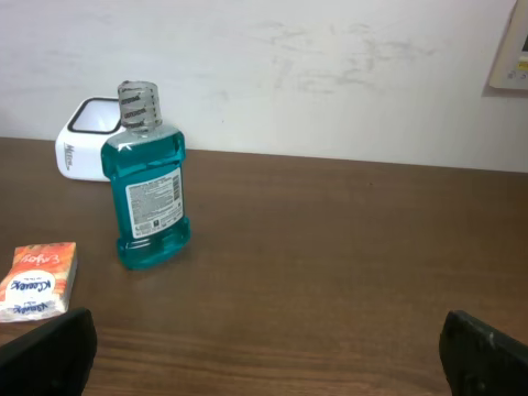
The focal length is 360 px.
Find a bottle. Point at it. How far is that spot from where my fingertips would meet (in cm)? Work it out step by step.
Where the fingertips would meet: pixel (265, 327), depth ≈ 9.5 cm
Bottle: pixel (143, 153), depth ≈ 30.5 cm
Ahead = object depth - fingertip depth = 30.5 - 9.5 = 21.0 cm
Right of the fingertips ≈ -10.5 cm
Down from the fingertips ≈ -7.2 cm
Total distance = √(ahead² + right² + down²) = √(21.0² + (-10.5)² + (-7.2)²) = 24.6 cm
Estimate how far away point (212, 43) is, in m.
0.56
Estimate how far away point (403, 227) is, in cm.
45.5
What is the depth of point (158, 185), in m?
0.33
